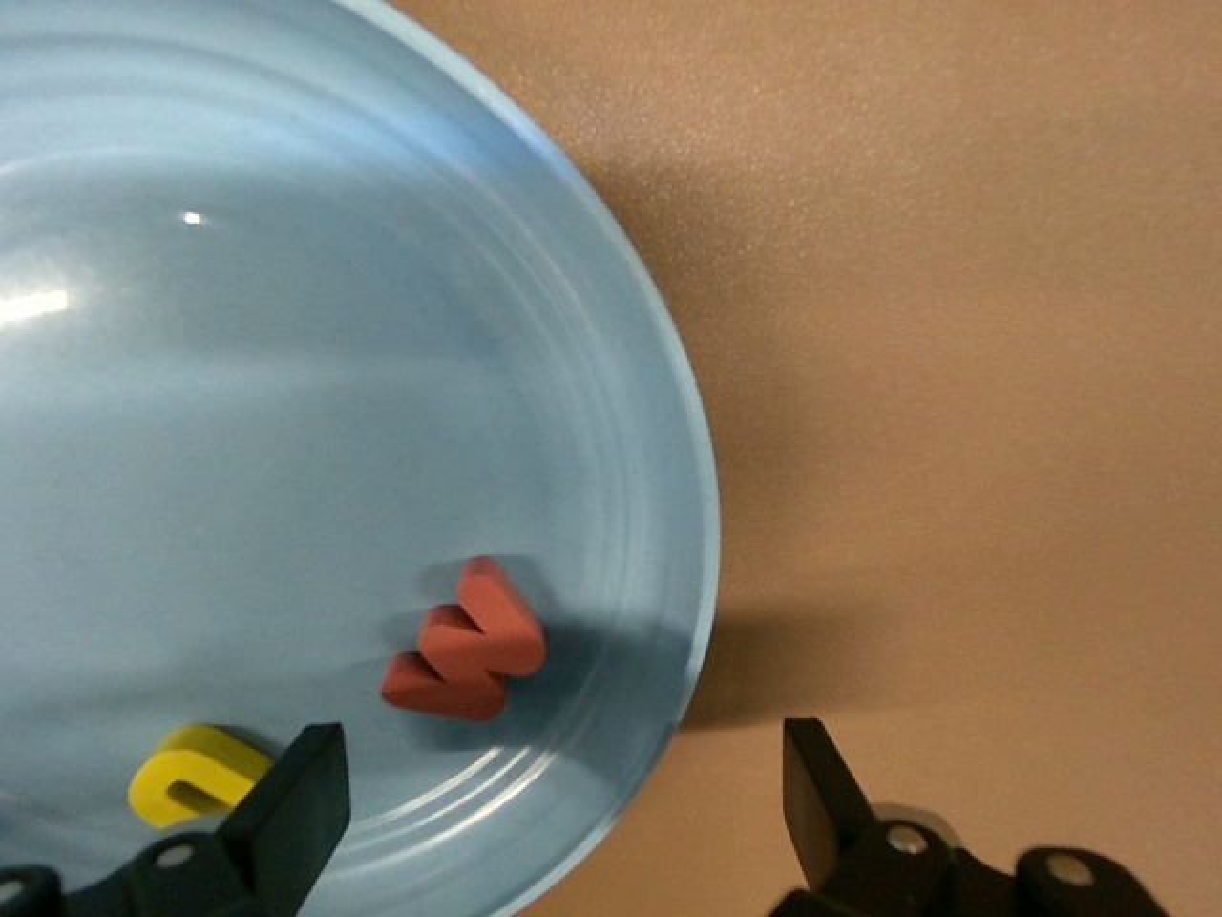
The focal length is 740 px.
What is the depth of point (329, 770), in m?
0.139
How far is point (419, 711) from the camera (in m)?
0.160
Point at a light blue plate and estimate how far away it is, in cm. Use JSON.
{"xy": [287, 344], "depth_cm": 13.5}
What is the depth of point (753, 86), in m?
0.132
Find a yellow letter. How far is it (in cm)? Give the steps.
Pixel: (193, 772)
Endpoints: (155, 826), (233, 734)
Span in the image = √((233 - 155)² + (826 - 734)²) = 121 px
True span ≈ 2.4 cm
Depth = focal length × true span / span in the image = 740 × 2.4 / 121 = 14.7 cm
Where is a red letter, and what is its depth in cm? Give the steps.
Pixel: (464, 669)
Endpoints: (425, 713), (521, 594)
Span in the image = √((521 - 425)² + (713 - 594)²) = 153 px
True span ≈ 3.3 cm
Depth = focal length × true span / span in the image = 740 × 3.3 / 153 = 16.0 cm
